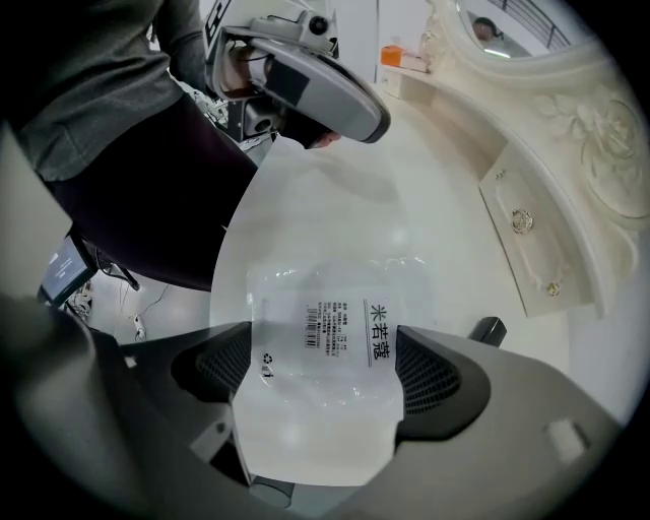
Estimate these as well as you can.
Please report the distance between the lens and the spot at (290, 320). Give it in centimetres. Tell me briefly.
Looking through the camera, the spot at (290, 320) is about 11.6 cm away.

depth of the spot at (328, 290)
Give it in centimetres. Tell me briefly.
Seen from the camera, the spot at (328, 290) lies at a depth of 12.0 cm.

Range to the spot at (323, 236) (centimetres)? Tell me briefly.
In this image, the depth of the spot at (323, 236) is roughly 14.0 cm.

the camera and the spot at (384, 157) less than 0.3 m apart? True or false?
true

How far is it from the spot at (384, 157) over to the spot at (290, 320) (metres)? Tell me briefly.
The estimated distance from the spot at (290, 320) to the spot at (384, 157) is 0.215 m.

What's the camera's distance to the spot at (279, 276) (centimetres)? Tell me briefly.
The range from the camera to the spot at (279, 276) is 13.1 cm.

